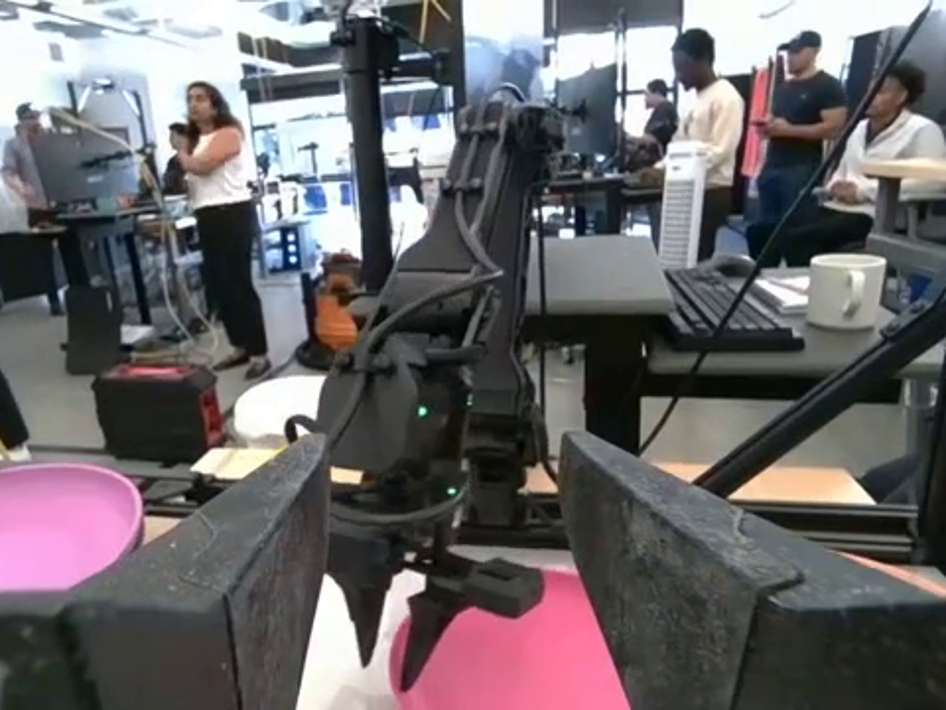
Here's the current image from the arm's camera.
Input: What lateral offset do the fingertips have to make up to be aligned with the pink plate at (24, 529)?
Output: With respect to the gripper tips, the lateral displacement of the pink plate at (24, 529) is 23.4cm to the left.
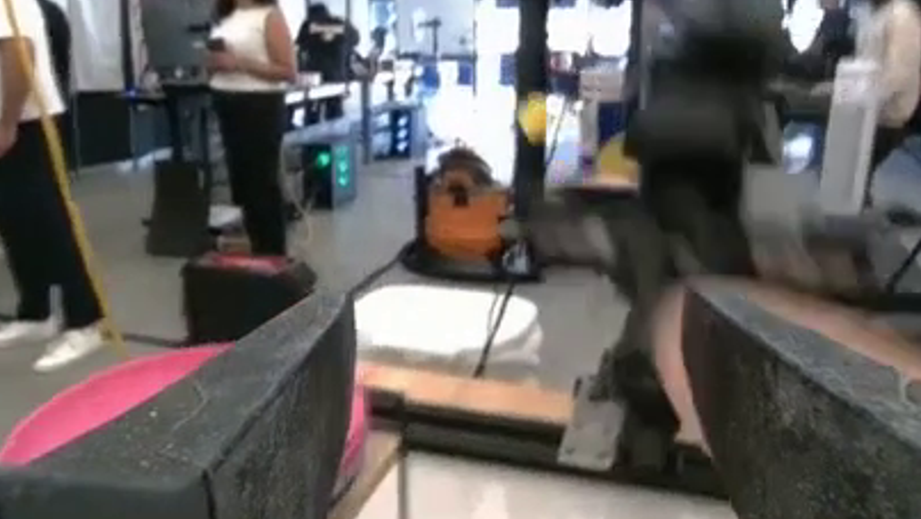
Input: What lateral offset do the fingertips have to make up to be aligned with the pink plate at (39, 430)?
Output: With respect to the gripper tips, the lateral displacement of the pink plate is 25.1cm to the left.
